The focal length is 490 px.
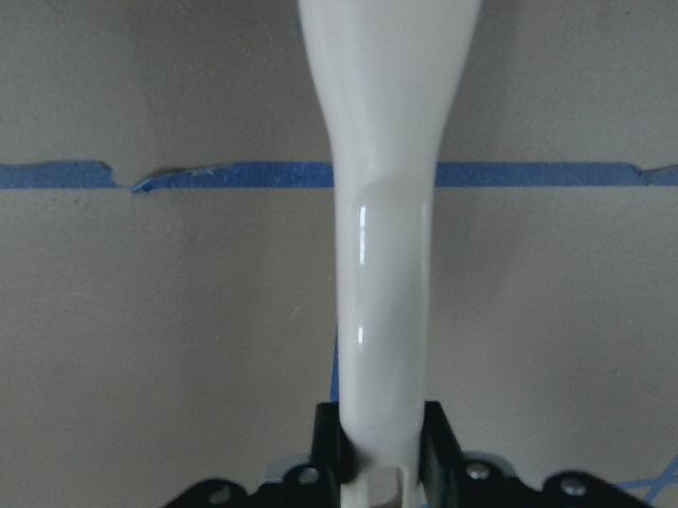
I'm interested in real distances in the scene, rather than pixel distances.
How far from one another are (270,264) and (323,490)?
0.10 m

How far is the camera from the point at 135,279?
0.19 metres

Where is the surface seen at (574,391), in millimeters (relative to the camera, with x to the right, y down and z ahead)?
(127, 73, 265)

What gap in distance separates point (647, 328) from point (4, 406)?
304 millimetres

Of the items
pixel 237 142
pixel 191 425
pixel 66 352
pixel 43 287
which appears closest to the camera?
pixel 237 142

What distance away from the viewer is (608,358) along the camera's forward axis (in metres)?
0.25

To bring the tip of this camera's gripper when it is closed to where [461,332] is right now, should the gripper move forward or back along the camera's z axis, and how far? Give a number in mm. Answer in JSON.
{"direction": "forward", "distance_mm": 66}

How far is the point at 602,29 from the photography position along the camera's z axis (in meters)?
0.15

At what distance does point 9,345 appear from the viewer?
0.20m

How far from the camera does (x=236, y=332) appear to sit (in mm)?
210

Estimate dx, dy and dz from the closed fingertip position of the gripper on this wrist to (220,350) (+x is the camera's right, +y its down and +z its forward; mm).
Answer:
(-64, -16, 54)

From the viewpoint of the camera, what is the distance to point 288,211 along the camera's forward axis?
178mm

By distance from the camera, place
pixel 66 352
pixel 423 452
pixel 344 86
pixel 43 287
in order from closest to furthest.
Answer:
pixel 344 86 → pixel 423 452 → pixel 43 287 → pixel 66 352

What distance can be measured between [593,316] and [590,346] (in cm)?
2.1

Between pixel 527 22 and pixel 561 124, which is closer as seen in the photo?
pixel 527 22

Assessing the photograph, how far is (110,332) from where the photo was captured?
0.20 m

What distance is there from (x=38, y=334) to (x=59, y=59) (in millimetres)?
112

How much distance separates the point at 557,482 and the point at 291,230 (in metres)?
0.12

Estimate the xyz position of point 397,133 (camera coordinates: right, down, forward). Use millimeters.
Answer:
(12, -25, 101)

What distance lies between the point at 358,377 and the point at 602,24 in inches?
5.22

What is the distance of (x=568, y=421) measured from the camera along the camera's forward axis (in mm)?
282

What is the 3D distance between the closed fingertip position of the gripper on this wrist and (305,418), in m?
0.10

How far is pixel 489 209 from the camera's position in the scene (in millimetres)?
188

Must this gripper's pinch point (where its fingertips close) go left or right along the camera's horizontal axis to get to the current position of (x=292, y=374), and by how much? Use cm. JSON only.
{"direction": "left", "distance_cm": 3.4}

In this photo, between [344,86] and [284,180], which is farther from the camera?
[284,180]

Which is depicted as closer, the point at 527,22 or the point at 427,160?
the point at 427,160

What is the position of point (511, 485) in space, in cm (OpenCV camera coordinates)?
(3.8, 5.1, 10.9)
